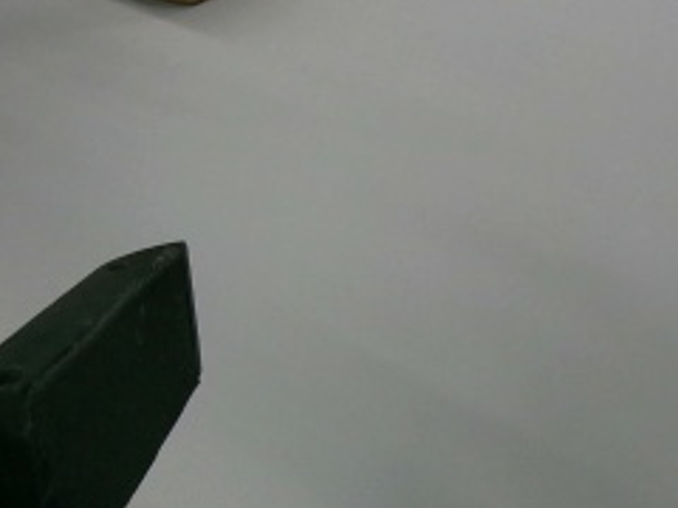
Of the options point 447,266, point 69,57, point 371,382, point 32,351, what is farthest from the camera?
point 69,57

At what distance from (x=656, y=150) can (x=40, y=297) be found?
235mm

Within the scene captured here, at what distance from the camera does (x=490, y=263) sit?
208mm

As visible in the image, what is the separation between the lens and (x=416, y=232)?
21.9 centimetres

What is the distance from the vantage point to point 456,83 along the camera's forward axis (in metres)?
0.275

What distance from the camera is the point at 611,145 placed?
0.242m

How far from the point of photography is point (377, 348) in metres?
0.190

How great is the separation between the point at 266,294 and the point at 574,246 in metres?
0.108

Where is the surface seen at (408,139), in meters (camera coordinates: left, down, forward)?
(-0.029, -0.048, 0.252)

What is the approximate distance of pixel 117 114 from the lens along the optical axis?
0.274 meters

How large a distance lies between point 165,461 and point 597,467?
116 mm

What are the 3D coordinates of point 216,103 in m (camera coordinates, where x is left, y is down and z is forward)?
(0.053, -0.067, 0.276)

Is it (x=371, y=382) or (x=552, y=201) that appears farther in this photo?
(x=552, y=201)

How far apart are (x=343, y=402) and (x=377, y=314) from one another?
3.1 centimetres

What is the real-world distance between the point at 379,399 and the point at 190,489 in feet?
0.180

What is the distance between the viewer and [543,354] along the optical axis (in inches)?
7.23

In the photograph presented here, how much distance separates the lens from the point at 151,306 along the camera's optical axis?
0.269 feet

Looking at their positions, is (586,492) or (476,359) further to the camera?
(476,359)

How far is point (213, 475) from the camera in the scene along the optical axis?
170 mm

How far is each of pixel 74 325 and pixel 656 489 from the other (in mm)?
150

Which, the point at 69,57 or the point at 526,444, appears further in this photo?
the point at 69,57

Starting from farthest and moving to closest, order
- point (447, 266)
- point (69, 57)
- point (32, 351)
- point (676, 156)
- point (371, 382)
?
point (69, 57)
point (676, 156)
point (447, 266)
point (371, 382)
point (32, 351)

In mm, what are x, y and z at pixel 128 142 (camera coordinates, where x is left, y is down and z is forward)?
(85, -46, 261)
